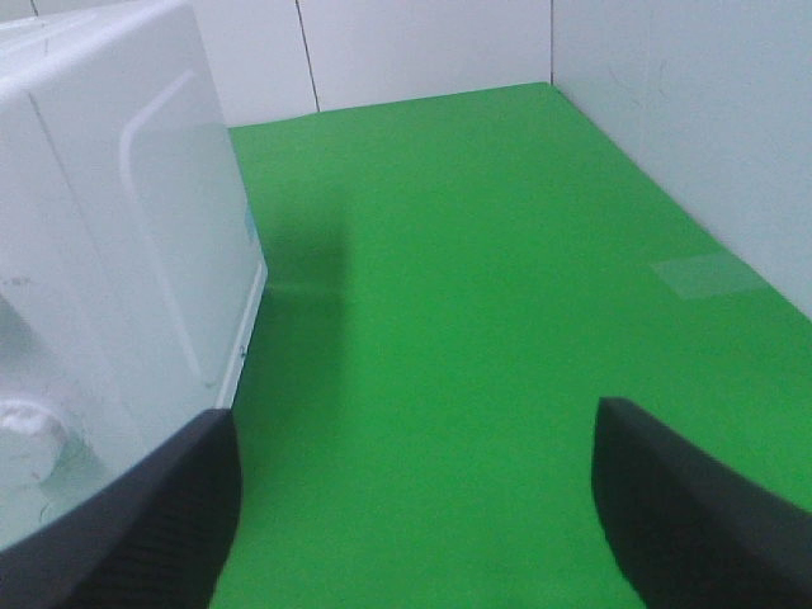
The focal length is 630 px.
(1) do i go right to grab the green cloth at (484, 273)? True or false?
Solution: True.
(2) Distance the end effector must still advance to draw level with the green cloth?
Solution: 0.412 meters.
